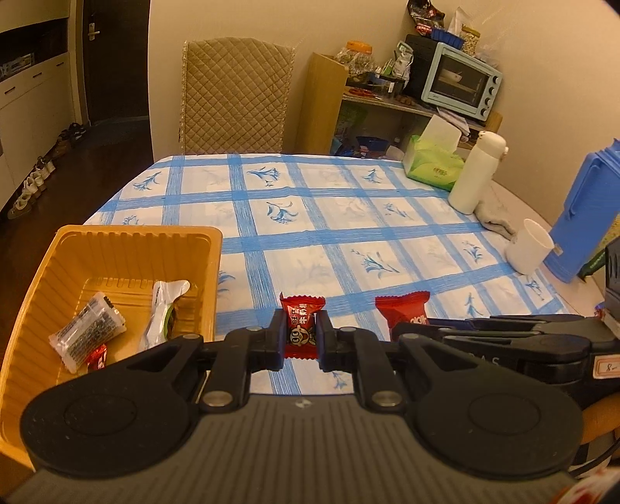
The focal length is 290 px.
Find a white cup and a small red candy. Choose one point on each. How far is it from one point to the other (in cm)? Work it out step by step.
White cup: at (529, 252), depth ~ 41.8 cm
Small red candy: at (301, 322), depth ~ 14.7 cm
Gap in the image plane ~ 42.5 cm
Depth gap = 41.8 - 14.7 = 27.1 cm
Total distance = sqrt(gap in the image plane**2 + depth gap**2) = sqrt(42.5**2 + 27.1**2) = 50.4 cm
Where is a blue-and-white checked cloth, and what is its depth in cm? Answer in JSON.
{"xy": [349, 217], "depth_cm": 47.5}
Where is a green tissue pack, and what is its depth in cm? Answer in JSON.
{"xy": [434, 167], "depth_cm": 59.2}
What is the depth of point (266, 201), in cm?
47.0
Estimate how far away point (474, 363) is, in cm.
6.8
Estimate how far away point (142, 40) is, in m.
1.863
